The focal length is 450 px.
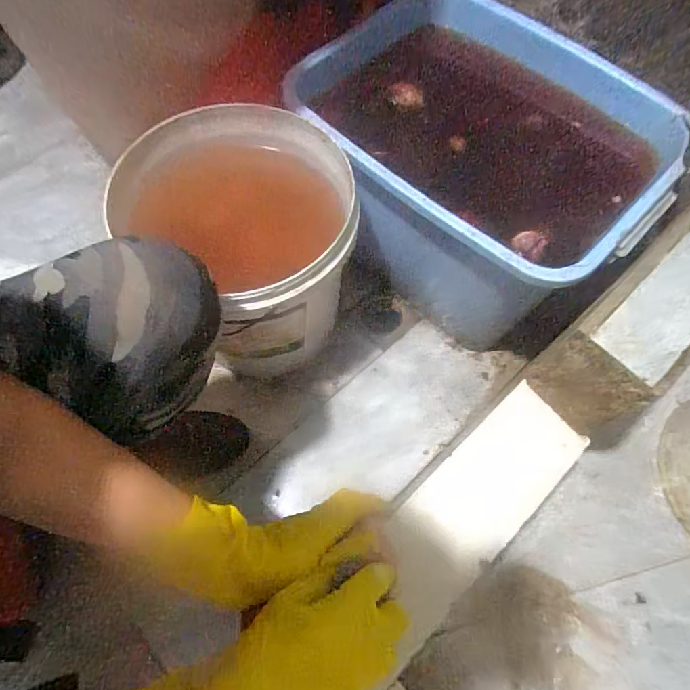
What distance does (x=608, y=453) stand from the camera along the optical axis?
66.2cm

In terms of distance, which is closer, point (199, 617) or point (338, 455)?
point (199, 617)

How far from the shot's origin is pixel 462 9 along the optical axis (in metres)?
0.71

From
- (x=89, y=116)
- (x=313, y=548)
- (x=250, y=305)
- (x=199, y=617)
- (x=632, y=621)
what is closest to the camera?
(x=199, y=617)

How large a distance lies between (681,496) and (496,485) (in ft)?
1.08

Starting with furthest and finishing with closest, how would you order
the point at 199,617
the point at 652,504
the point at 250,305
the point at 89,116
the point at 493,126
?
the point at 89,116 > the point at 493,126 > the point at 652,504 > the point at 250,305 > the point at 199,617

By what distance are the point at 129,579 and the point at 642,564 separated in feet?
2.12

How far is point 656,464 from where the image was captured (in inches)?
26.28

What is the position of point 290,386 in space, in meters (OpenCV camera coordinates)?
(-0.097, 0.073, 0.784)

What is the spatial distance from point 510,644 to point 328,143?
0.69 m

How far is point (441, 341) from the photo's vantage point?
32.55 inches

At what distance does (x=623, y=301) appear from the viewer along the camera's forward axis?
1.534 feet

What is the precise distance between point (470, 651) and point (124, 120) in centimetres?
110.6

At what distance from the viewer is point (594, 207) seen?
0.78 meters

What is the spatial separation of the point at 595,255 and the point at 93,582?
599 millimetres

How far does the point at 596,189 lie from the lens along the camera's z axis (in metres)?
0.76

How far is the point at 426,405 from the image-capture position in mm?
779

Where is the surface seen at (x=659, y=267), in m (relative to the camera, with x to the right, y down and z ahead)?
(0.336, -0.082, 0.482)

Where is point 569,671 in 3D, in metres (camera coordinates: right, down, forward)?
(0.275, 0.401, 0.542)

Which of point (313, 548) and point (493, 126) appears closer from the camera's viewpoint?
point (313, 548)

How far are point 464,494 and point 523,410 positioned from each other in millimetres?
124

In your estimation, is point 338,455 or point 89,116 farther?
point 89,116

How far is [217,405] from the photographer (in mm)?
755
